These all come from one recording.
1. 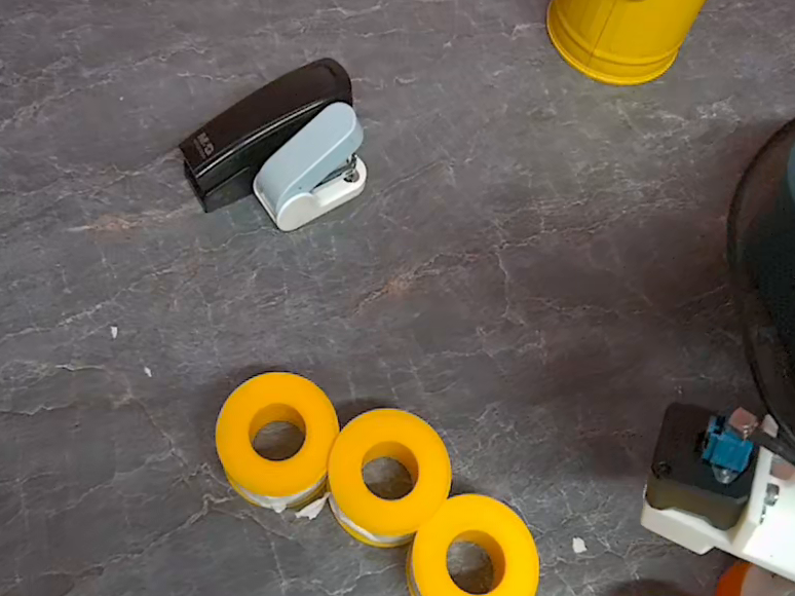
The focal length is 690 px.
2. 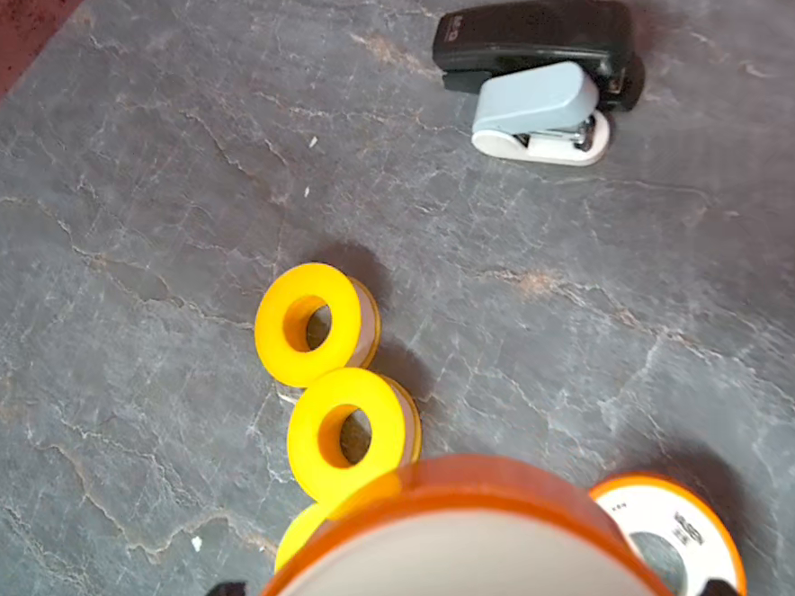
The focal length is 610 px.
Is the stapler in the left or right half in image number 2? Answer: right
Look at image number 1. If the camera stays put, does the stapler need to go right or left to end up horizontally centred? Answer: right
